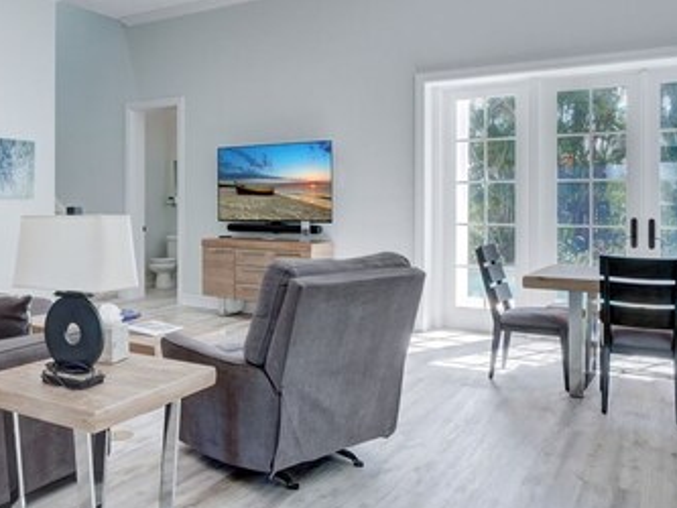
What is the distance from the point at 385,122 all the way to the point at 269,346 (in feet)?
12.6

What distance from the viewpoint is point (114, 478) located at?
9.39 feet

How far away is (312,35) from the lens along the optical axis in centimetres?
635

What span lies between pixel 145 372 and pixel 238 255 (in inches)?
170

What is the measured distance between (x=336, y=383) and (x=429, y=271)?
3.45m

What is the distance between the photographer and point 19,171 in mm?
5894

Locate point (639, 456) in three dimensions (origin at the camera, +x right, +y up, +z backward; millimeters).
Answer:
(1379, -932, -3401)

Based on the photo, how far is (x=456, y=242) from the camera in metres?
6.16

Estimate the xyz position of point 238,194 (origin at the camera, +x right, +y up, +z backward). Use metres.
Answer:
(-1.04, 0.62, -6.73)

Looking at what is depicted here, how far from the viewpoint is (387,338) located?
9.84 feet

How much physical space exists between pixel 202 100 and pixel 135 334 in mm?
4261

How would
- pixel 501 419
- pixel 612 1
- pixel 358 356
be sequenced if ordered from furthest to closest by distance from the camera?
pixel 612 1, pixel 501 419, pixel 358 356

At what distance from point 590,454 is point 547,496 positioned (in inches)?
23.4

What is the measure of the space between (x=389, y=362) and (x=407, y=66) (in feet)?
11.9

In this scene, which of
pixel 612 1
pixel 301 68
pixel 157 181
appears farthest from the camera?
pixel 157 181

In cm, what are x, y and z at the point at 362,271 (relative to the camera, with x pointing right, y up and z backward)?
(9, -7, -287)

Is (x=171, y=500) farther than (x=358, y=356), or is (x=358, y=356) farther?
(x=358, y=356)

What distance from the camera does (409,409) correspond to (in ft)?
13.1

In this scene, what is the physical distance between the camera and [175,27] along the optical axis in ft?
23.2

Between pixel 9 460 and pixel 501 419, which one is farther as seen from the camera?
pixel 501 419

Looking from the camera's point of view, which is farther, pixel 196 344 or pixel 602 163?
pixel 602 163

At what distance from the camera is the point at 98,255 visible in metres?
2.02

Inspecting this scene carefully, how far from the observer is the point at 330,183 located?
6300 millimetres
